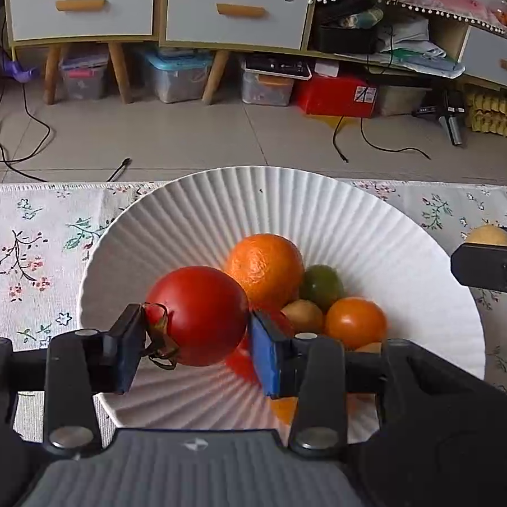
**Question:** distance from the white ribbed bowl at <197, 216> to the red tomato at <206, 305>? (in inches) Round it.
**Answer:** 4 in

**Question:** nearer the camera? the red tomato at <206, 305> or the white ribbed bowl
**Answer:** the red tomato

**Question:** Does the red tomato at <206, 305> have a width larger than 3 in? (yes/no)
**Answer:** no

